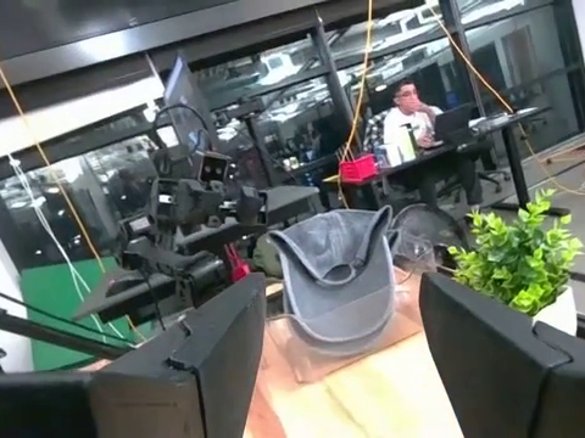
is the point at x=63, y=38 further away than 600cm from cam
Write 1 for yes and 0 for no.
0
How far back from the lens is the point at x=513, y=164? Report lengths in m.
3.122m
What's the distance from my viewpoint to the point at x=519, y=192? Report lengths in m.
3.187m
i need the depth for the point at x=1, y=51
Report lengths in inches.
128.8in
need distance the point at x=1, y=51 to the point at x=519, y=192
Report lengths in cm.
437.9cm
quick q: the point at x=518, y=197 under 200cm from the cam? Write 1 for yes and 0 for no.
0
